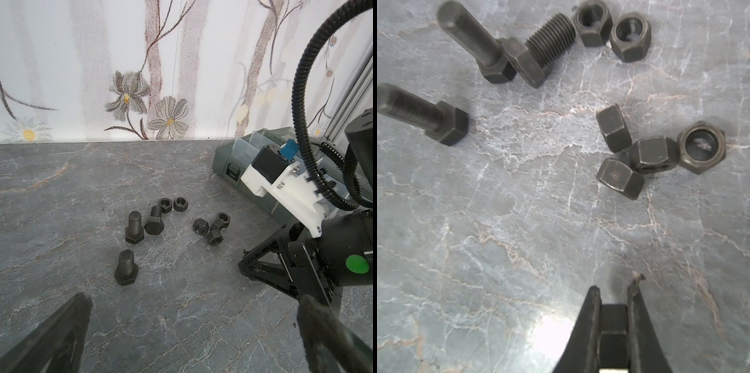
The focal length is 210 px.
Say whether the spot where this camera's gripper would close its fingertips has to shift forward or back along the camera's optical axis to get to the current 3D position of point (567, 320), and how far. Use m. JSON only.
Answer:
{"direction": "forward", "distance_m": 0.022}

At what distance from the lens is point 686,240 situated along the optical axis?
9.4cm

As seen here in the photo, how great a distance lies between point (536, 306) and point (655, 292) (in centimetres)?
6.5

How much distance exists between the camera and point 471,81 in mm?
165

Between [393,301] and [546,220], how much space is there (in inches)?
4.57

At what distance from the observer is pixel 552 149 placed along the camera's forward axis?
0.431 ft

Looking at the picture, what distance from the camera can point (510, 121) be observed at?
0.481 ft

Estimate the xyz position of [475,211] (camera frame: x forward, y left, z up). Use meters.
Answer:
(0.149, 0.052, -0.015)

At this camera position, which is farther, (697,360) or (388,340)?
(388,340)

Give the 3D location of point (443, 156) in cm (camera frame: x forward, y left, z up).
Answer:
(16.6, 7.8, 2.0)

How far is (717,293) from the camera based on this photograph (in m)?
0.086

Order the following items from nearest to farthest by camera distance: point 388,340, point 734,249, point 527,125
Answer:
point 734,249 → point 527,125 → point 388,340

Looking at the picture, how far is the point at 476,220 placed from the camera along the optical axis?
148 mm

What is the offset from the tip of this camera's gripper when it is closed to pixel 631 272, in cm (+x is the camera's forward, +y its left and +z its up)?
(1.0, -1.4, 0.6)

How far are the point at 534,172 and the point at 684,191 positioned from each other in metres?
0.087

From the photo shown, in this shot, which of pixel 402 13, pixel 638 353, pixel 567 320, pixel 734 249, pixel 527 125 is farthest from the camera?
pixel 402 13

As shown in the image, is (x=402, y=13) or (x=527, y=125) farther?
(x=402, y=13)

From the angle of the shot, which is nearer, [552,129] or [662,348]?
[662,348]

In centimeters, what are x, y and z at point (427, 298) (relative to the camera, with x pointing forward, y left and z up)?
(15.6, 8.1, -6.5)

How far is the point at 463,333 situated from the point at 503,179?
3.40 inches

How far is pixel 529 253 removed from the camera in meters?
0.130

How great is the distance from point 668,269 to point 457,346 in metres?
0.128

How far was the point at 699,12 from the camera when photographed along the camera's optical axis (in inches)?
4.04

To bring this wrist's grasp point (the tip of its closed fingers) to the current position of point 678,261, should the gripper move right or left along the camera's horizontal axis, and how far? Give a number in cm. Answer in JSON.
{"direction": "right", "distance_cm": 3.5}

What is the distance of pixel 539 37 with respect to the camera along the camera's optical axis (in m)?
0.124

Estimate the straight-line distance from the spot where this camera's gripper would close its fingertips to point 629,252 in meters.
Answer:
0.023
